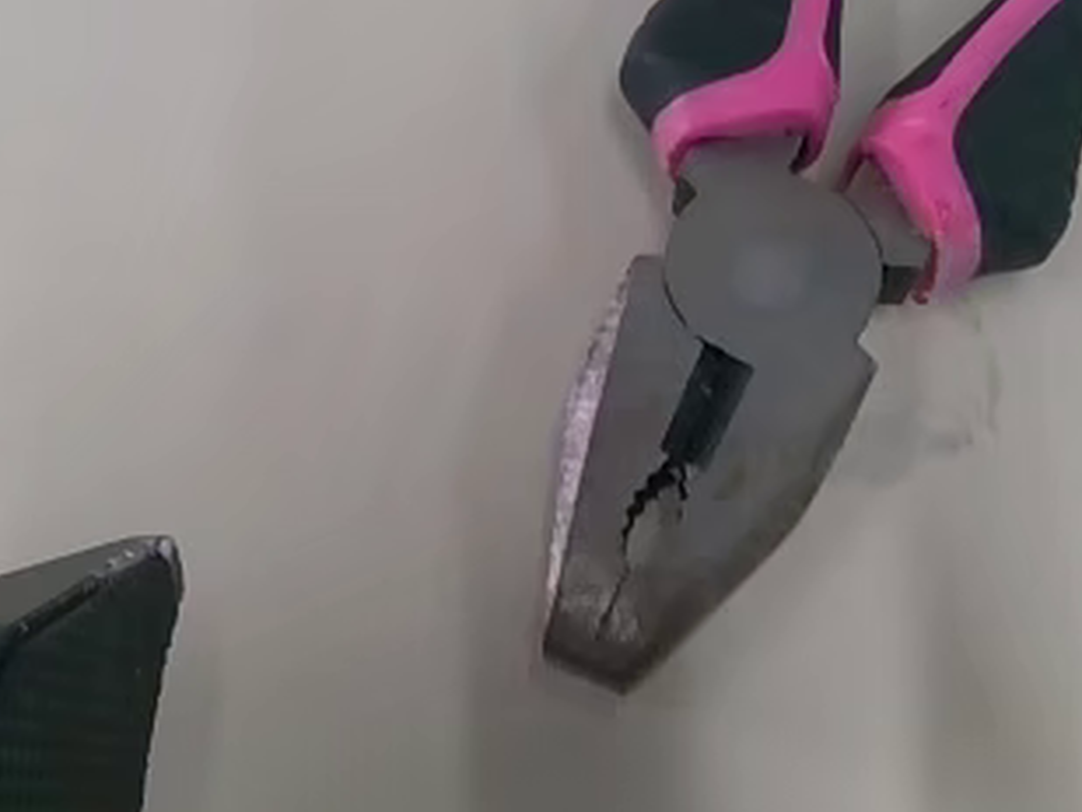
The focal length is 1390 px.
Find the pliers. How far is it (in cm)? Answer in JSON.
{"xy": [726, 383], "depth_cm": 13.7}
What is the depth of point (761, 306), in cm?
13.8
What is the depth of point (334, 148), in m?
0.163
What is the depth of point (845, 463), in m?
0.147
